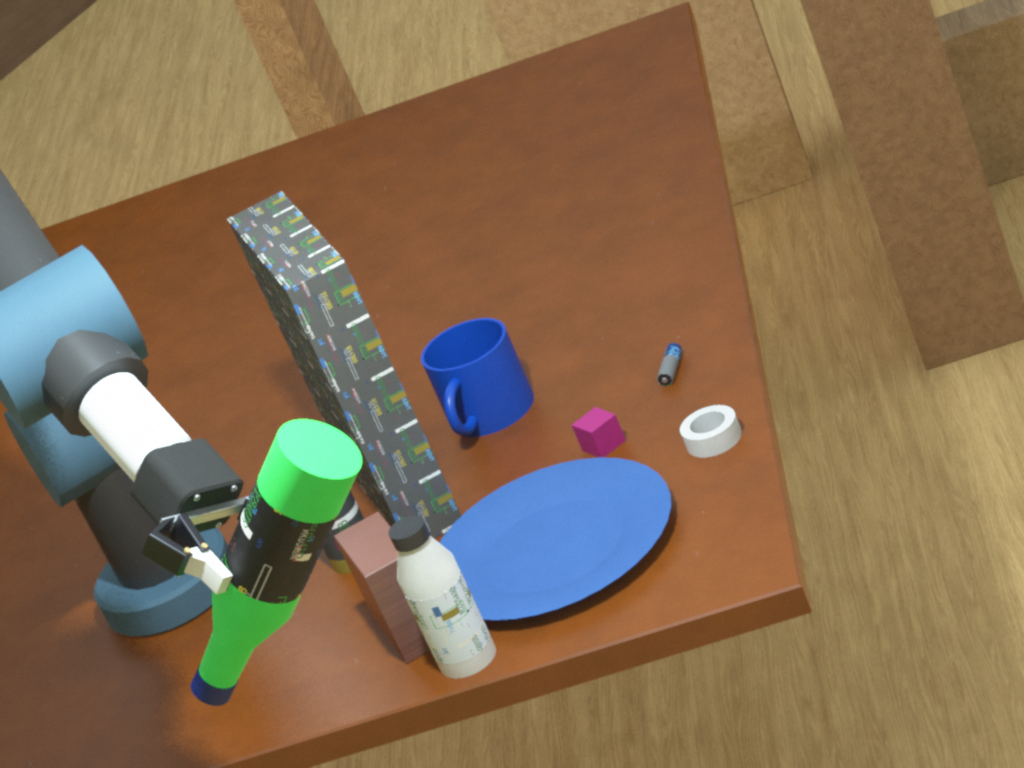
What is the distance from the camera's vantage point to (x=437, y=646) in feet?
6.863

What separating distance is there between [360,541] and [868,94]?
1.450m

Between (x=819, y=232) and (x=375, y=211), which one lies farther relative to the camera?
(x=819, y=232)

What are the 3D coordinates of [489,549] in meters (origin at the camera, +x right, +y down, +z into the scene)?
(-0.019, 0.141, 2.239)

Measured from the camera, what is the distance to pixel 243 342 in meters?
2.752

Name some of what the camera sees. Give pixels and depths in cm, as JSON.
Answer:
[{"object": "bottle", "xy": [440, 600], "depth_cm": 206.6}]

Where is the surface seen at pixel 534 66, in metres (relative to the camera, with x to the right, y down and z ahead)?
(0.026, -0.372, 3.084)

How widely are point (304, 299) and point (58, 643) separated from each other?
440 mm

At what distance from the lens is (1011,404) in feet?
11.326

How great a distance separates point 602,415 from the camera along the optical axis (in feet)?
7.566

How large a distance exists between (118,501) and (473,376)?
0.339 meters

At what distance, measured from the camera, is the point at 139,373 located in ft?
6.288

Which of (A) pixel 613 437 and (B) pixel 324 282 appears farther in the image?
(A) pixel 613 437

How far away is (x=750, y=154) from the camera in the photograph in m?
4.151

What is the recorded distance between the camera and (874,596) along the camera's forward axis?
3.214 meters

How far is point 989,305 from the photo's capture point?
3540 millimetres

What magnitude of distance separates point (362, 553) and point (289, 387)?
523mm

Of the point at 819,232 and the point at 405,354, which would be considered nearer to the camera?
the point at 405,354
